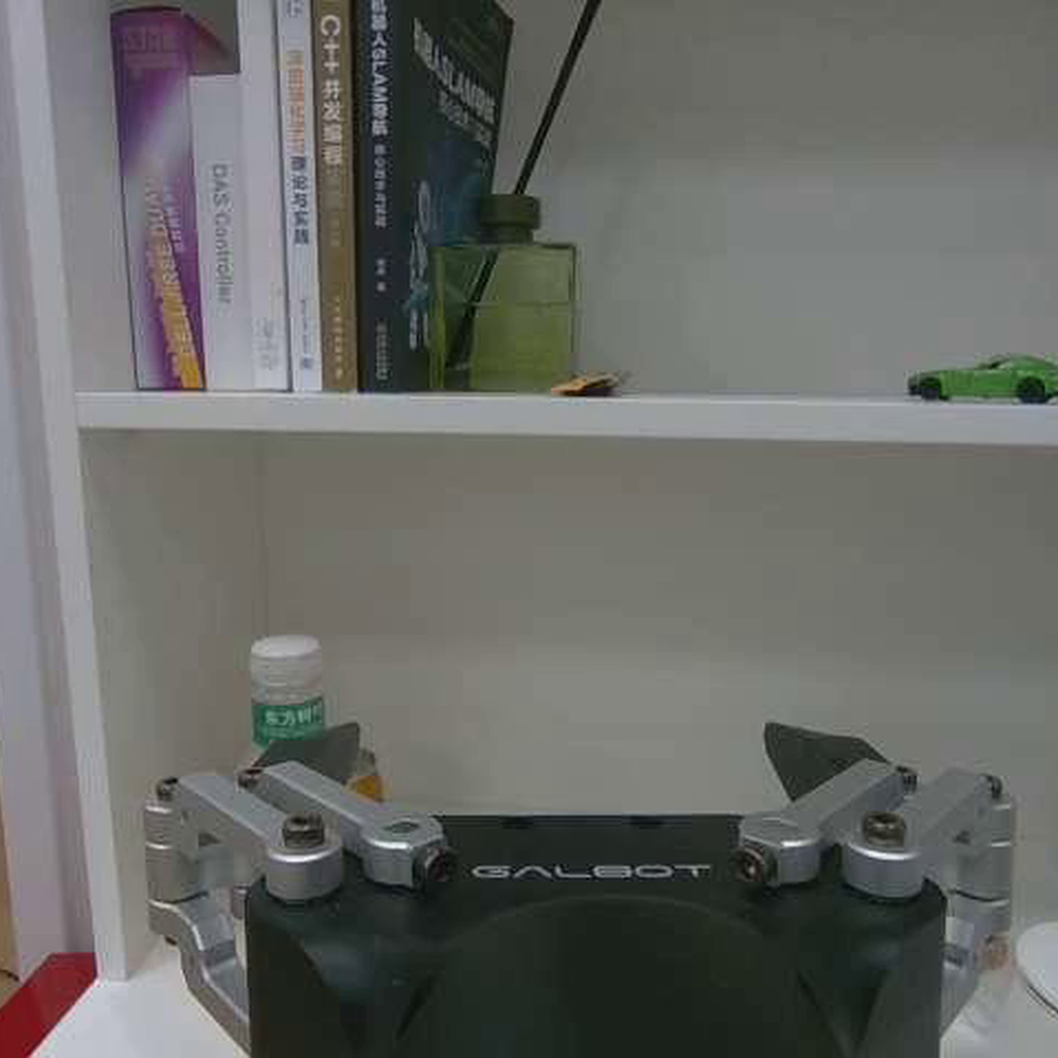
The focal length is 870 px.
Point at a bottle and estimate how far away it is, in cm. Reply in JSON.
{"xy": [503, 292], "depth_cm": 52.3}
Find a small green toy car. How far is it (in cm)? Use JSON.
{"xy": [1032, 380], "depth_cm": 44.5}
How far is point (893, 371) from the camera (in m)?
0.628
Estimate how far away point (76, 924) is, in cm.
79.2
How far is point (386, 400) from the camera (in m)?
0.429
